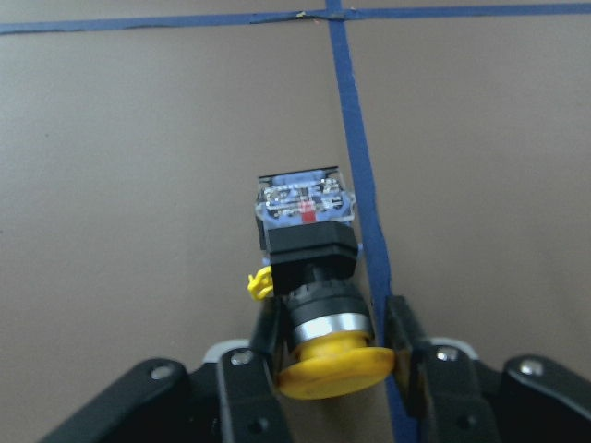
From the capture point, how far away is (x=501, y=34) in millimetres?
252

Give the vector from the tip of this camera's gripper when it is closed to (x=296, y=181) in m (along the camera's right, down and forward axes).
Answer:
(-0.014, -0.053, 0.000)

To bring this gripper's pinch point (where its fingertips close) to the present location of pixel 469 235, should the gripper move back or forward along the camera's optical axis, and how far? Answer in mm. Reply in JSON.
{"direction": "forward", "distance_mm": 27}

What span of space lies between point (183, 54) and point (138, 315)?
0.480ft

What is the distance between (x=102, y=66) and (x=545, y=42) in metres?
0.250

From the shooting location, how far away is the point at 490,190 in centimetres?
19.8

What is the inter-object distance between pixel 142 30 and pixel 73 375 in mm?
188

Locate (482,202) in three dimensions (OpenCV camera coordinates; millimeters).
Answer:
(81, -8, 195)

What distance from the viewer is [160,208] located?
189 millimetres

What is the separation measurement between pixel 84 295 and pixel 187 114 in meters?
0.099

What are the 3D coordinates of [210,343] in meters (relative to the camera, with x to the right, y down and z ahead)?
(-0.035, 0.046, 0.161)

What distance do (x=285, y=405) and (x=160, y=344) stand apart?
5.1 cm

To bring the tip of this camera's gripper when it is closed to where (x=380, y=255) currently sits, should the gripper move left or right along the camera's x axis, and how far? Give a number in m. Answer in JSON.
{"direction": "right", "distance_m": 0.021}

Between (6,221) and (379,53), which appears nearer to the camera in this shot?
(6,221)

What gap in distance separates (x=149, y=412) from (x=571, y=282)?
0.547 feet

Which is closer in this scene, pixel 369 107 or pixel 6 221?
pixel 6 221

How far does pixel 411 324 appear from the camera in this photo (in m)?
0.129

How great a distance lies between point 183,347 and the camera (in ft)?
0.526

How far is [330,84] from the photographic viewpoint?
22.9cm

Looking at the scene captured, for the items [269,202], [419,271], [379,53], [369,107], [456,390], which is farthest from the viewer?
[379,53]

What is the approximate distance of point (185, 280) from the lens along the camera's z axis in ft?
0.569

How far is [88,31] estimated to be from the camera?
0.245m

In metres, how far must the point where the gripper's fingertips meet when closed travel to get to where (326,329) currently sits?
0.032

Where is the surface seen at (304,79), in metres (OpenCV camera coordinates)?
(0.001, -0.075, 0.230)

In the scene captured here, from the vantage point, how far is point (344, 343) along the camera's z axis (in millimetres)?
128

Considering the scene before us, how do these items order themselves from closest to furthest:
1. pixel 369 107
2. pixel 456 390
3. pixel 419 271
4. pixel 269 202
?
pixel 456 390 < pixel 269 202 < pixel 419 271 < pixel 369 107
